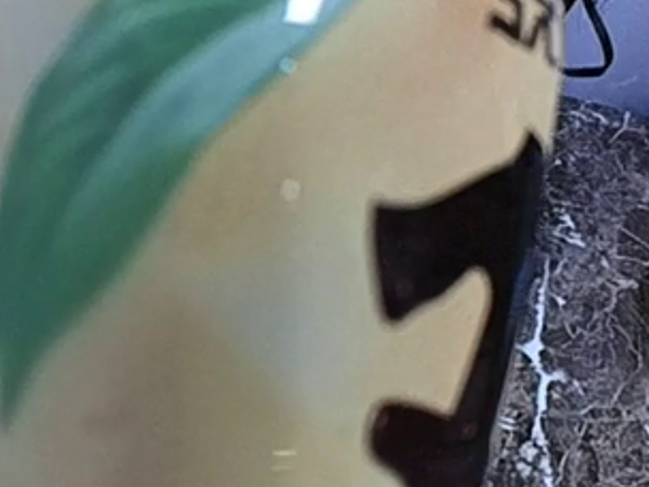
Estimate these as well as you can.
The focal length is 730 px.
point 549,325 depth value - 48.5 cm
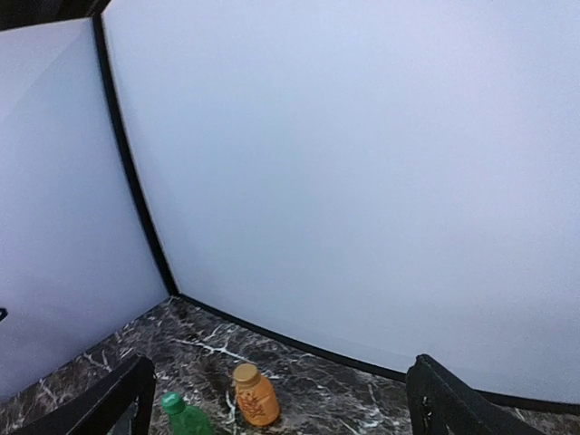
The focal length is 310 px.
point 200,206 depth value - 70.9 cm
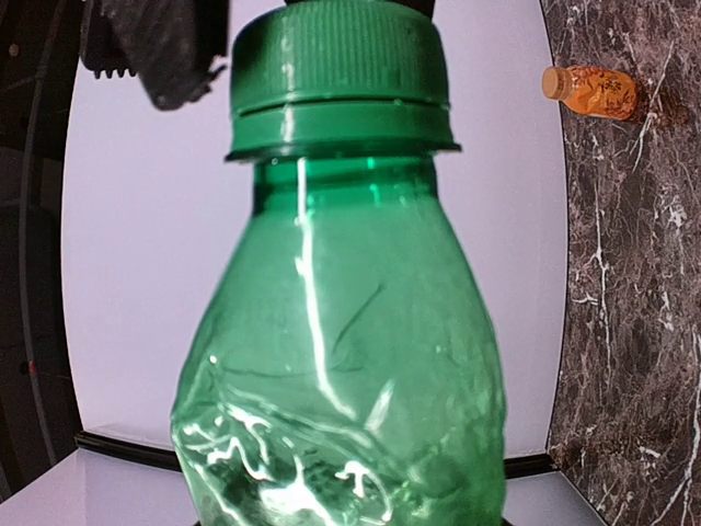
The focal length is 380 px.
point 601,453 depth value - 38.5 cm
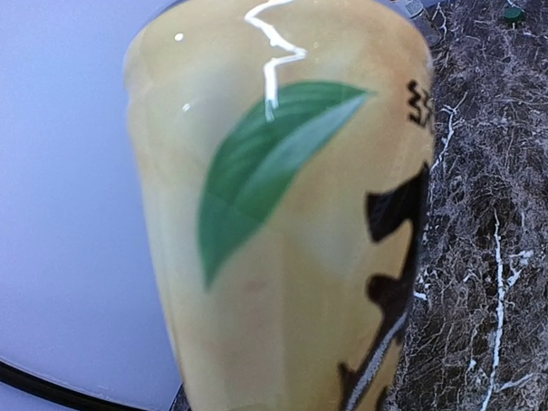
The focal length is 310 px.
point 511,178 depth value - 29.5 cm
